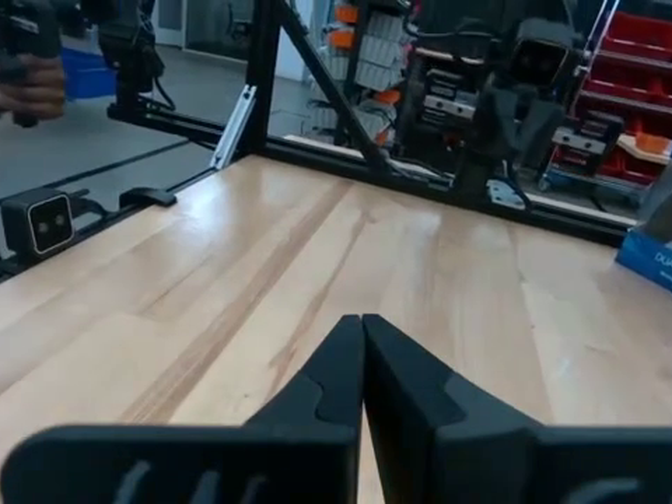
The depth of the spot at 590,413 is 13 inches.
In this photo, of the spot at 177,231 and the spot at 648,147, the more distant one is the spot at 648,147.
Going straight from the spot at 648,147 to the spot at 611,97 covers 48 inches.
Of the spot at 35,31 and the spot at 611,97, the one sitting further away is the spot at 611,97.
